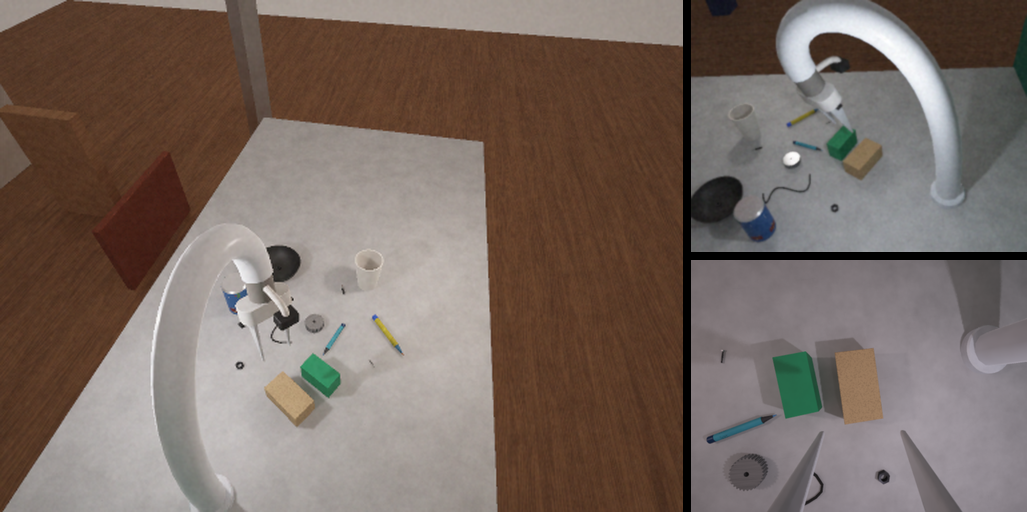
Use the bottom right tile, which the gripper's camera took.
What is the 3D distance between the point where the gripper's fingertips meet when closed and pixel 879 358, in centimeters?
20.7

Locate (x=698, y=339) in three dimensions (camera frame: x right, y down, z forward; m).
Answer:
(-0.267, -0.078, 0.304)

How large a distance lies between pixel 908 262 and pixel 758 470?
1.477 ft

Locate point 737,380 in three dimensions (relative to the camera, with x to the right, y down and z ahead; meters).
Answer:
(-0.206, -0.009, 0.310)

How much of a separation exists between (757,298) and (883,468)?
14.79 inches

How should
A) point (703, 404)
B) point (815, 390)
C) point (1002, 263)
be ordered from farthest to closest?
point (1002, 263), point (703, 404), point (815, 390)

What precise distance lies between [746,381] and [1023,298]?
1.813ft

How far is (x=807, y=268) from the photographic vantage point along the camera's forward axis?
1.061ft

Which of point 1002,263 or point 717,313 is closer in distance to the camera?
point 717,313

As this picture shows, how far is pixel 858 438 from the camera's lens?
330 millimetres

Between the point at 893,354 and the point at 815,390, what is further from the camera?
the point at 893,354

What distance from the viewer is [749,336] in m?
0.31

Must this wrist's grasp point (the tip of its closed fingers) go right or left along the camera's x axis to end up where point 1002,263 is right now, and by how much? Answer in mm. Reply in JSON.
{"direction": "right", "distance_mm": 282}

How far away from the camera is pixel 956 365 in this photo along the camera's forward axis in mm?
351

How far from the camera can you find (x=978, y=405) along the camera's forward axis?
0.35 meters

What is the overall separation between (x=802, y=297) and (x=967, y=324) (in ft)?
1.02

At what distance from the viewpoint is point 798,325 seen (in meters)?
0.32

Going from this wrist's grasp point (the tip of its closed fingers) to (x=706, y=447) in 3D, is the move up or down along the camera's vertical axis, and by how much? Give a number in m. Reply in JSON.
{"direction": "down", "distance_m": 0.065}

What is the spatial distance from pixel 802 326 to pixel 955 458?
0.38 m

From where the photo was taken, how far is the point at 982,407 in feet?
1.17

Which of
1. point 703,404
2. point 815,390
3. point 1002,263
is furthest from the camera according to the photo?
point 1002,263

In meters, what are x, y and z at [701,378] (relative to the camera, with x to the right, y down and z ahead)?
(-0.262, -0.013, 0.304)

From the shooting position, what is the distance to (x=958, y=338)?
0.35 metres

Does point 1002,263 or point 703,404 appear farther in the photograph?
point 1002,263

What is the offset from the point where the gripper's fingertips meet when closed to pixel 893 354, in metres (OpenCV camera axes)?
(0.060, -0.097, 0.186)

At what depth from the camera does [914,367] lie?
0.34 meters

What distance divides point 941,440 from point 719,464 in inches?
15.54
